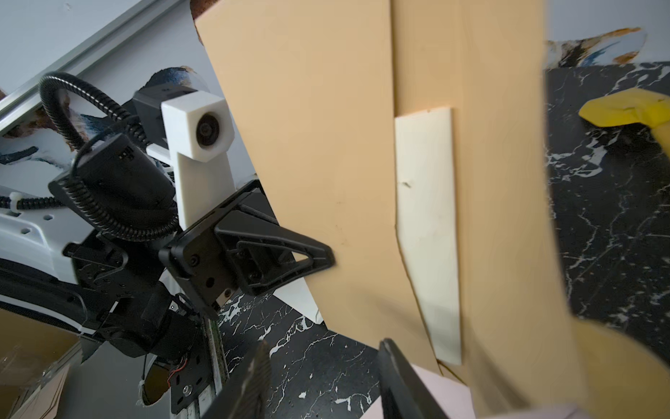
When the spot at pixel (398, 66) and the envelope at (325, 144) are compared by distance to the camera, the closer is the spot at pixel (398, 66).
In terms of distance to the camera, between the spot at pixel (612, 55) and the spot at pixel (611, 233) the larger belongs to the spot at pixel (612, 55).
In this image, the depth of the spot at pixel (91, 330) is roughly 29 centimeters.
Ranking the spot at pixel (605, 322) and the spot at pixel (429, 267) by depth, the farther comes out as the spot at pixel (605, 322).
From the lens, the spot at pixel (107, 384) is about 44 centimeters away.
